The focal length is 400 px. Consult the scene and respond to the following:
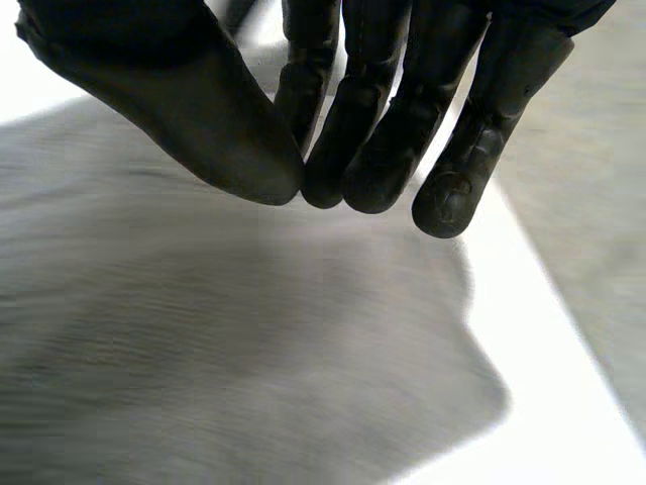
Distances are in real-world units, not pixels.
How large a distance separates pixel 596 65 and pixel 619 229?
26.2 cm

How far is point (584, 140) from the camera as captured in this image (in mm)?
609

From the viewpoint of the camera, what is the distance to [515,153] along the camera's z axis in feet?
2.246

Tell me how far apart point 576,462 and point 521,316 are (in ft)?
0.505

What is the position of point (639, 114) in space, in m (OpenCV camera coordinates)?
(0.458, -0.178, 0.563)

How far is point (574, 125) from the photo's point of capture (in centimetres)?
62.2

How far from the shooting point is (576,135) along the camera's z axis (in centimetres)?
61.9

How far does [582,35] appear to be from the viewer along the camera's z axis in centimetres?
63.2

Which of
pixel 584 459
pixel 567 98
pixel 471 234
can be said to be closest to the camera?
pixel 584 459

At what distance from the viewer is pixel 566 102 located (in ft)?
2.083

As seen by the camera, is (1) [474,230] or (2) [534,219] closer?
(1) [474,230]

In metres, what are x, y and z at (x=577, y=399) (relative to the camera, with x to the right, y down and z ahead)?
(0.296, 0.184, 0.451)

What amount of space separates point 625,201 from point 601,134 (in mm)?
109

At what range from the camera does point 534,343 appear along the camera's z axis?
17.99 inches

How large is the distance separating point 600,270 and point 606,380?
0.154 m

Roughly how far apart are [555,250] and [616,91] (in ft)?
0.822

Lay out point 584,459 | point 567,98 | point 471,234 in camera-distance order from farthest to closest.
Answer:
point 567,98 > point 471,234 > point 584,459

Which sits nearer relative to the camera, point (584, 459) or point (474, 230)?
point (584, 459)

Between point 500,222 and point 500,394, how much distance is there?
36.9cm

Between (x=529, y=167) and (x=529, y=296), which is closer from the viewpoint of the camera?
(x=529, y=296)

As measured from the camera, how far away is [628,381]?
1.750 ft

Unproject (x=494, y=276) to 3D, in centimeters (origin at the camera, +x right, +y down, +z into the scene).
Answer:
(21.1, 4.5, 47.9)

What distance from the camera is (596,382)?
1.720 feet
